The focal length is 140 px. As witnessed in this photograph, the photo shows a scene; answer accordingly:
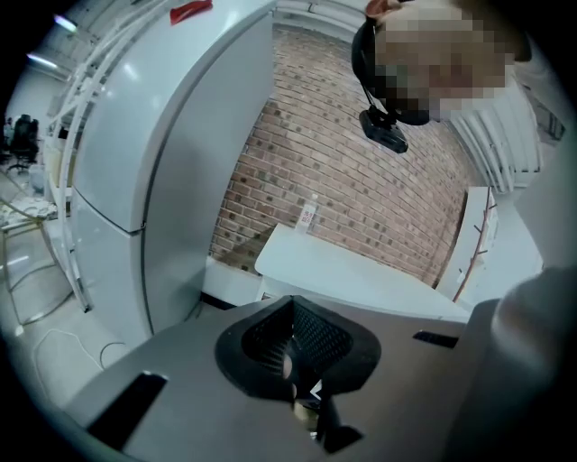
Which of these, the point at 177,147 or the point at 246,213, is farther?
the point at 246,213

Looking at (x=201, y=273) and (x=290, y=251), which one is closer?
(x=290, y=251)

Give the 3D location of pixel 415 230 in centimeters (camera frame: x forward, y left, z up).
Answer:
(86.3, -100.8, -1.1)

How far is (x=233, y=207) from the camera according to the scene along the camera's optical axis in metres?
0.77

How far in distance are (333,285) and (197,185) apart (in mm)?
525

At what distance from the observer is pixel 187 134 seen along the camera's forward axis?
0.858ft

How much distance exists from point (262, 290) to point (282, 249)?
0.13 metres

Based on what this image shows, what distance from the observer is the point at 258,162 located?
73.3 cm

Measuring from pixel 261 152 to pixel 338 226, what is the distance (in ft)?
2.11

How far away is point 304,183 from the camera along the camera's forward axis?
30.28 inches

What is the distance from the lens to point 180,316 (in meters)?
0.55

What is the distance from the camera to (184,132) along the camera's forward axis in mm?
247

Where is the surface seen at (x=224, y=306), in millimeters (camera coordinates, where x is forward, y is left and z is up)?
(863, 479, -566)

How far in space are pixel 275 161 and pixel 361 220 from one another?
64.7 centimetres

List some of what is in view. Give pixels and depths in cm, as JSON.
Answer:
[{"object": "brick wall", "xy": [361, 189], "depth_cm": 78.9}]

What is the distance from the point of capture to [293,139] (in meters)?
0.72

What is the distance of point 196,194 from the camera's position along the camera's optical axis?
0.43 metres
